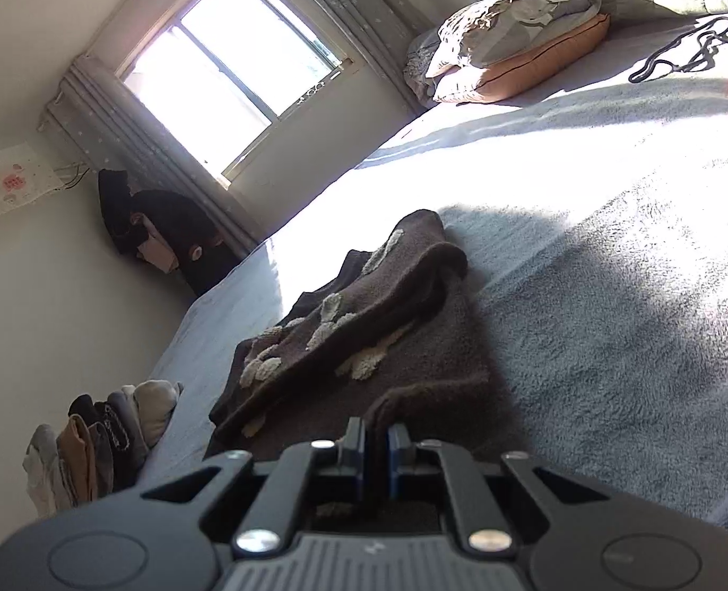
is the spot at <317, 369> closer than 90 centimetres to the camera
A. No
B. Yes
B. Yes
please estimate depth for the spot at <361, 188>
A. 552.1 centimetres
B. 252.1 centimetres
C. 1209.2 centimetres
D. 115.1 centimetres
D. 115.1 centimetres
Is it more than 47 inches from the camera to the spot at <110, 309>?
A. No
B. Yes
B. Yes
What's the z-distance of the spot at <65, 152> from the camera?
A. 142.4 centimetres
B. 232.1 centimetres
B. 232.1 centimetres
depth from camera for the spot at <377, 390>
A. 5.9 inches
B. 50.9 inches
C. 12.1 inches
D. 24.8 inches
C. 12.1 inches
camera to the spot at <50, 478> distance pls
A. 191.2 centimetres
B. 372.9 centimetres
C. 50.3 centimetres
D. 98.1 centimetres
C. 50.3 centimetres
